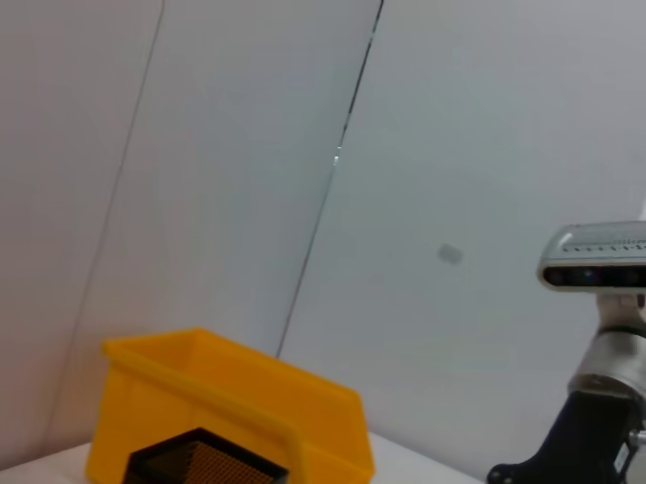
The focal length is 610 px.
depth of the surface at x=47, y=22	43 cm
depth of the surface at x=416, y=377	83 cm
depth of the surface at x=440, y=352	82 cm
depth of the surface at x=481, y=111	81 cm
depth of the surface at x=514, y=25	80 cm
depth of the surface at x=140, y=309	60 cm
